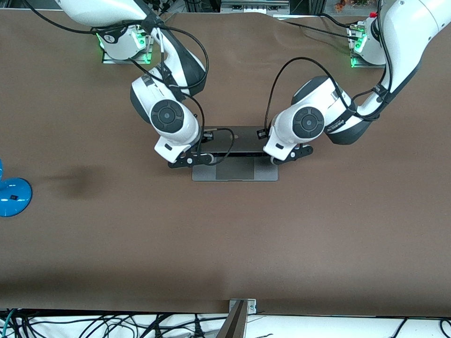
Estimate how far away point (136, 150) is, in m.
1.131
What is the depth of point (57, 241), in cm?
102.1
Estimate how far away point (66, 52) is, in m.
1.271
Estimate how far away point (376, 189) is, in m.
1.083
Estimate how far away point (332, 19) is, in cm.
131.6
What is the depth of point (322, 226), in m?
1.045
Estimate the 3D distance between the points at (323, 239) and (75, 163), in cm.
92.2
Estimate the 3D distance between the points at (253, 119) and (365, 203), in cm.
50.7
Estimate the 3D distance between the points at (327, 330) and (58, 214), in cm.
96.6
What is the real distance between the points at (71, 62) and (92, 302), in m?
0.933
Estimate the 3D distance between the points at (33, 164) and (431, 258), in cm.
142.5
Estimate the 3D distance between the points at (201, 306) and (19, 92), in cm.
108.4
